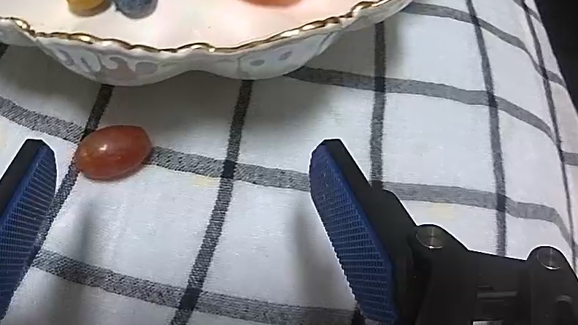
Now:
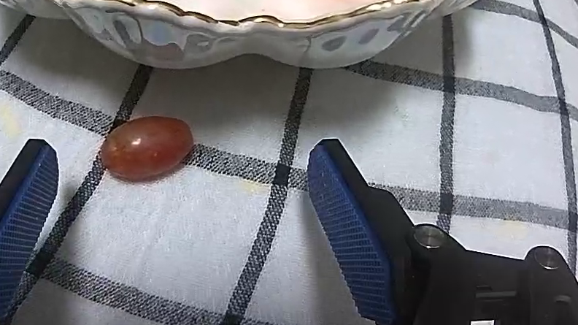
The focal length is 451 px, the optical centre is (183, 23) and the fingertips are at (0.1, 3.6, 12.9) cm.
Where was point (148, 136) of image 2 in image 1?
[112, 142]
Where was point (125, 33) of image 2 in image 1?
[87, 62]
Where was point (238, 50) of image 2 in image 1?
[182, 68]
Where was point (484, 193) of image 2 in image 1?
[413, 179]
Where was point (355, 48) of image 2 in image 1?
[279, 63]
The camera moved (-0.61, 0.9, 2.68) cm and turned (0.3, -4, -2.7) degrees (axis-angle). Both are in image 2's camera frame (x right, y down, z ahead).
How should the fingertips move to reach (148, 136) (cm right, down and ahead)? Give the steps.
Same point in image 1: (112, 142)
Lens distortion: too large to triangulate
Estimated depth ≈ 13.8 cm
Right of the camera = (x - centre x) · depth / focal length = (148 - 183) · 13.8 / 451 = -1.1 cm
Down from the camera = (y - centre y) · depth / focal length = (136 - 23) · 13.8 / 451 = 3.5 cm
Offset = (right, down, depth) - fingertips = (-1.1, 3.5, 13.8) - (0.1, 3.6, 12.9) = (-1.2, -0.1, 0.9) cm
Between the fingers? maybe
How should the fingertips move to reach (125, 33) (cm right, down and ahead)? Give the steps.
Same point in image 1: (87, 62)
Lens distortion: small
Without the rotation = (87, 62) rotated by (-0.3, 4, 2.7) degrees = (118, 60)
Disparity in y = 60 - 33 = 27 px
Pixels from centre = 60 - 23 = 37 px
Depth = (focal length · move down - pixels from centre · move ahead) / disparity = (451 · 0.9 - 37 · 2.68) / 27 = (405.9 - 99.16) / 27 = 306.74 / 27 = 11.4 cm
Right of the camera = (x - centre x) · depth / focal length = (125 - 183) · 11.4 / 451 = -1.5 cm
Down from the camera = (y - centre y) · depth / focal length = (33 - 23) · 11.4 / 451 = 0.3 cm
Offset = (right, down, depth) - fingertips = (-1.5, 0.3, 11.4) - (0.1, 3.6, 12.9) = (-1.6, -3.3, -1.5) cm
Between the fingers? no
